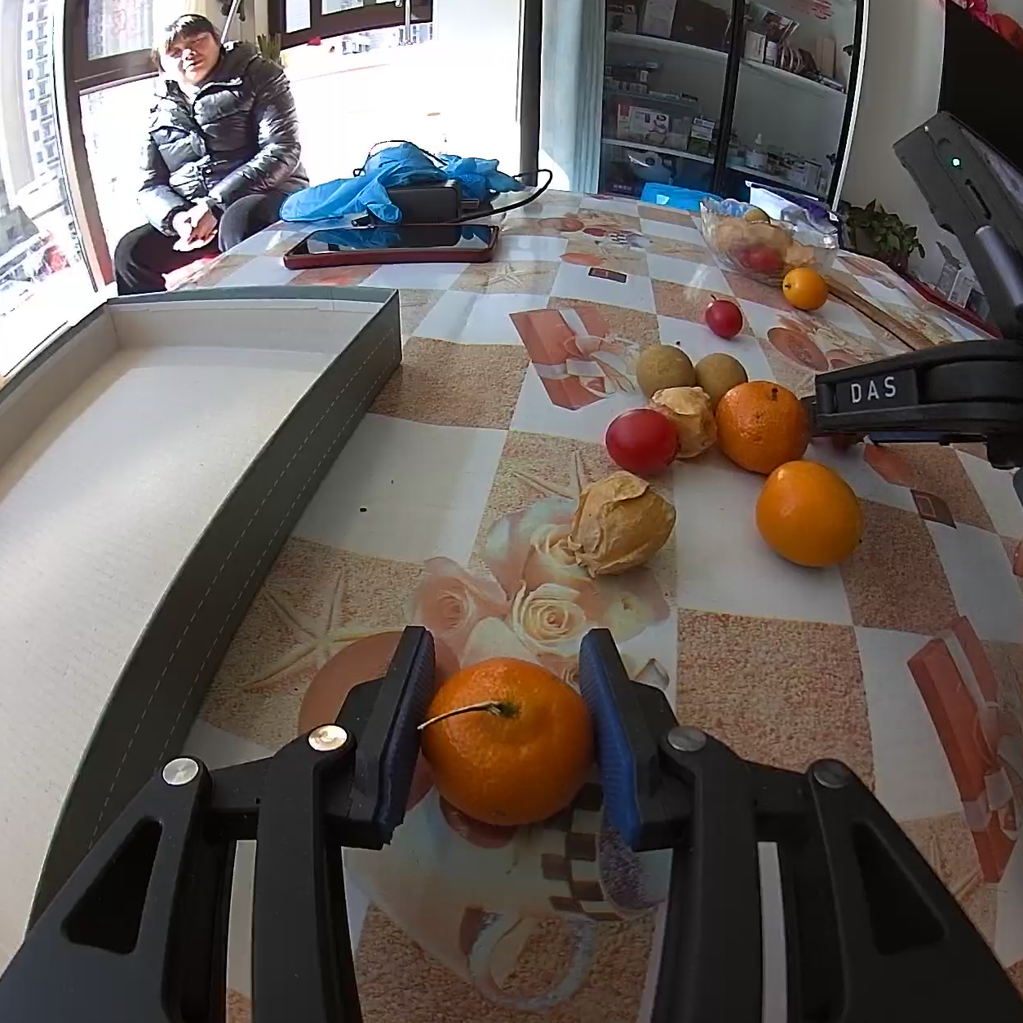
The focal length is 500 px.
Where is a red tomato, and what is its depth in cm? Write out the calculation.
Pixel: (641, 443)
Endpoints: (626, 411), (657, 472)
Apparent span = √((657 - 626)² + (472 - 411)²) = 68 px
Real span ≈ 2.3 cm
Distance = focal length · real span / apparent span = 500 · 2.3 / 68 = 16.9 cm
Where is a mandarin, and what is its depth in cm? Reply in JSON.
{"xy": [515, 759], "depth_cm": 8.4}
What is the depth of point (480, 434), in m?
0.188
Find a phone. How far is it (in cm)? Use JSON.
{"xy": [383, 244], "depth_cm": 32.4}
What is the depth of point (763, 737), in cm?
11.1
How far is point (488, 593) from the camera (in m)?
0.141
